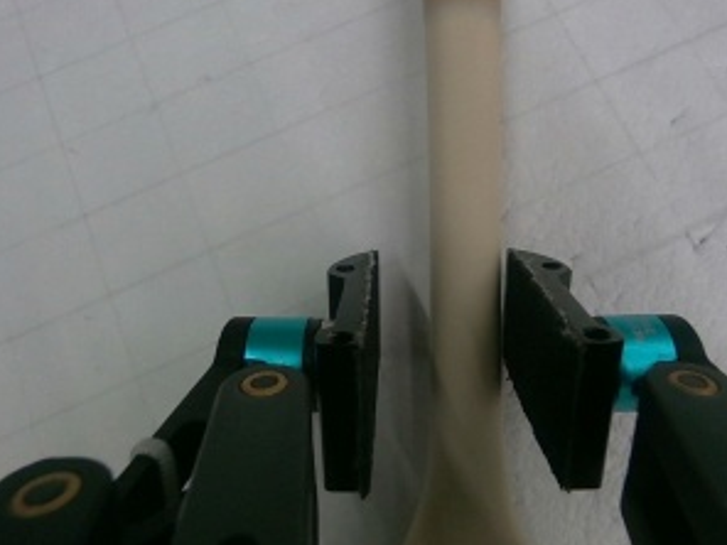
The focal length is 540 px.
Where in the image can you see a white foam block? I don't see any white foam block in this image.
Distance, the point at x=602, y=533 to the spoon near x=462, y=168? 7.5 cm
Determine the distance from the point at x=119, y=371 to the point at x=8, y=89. 7.6 cm
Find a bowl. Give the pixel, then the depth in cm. I can't see the bowl here.
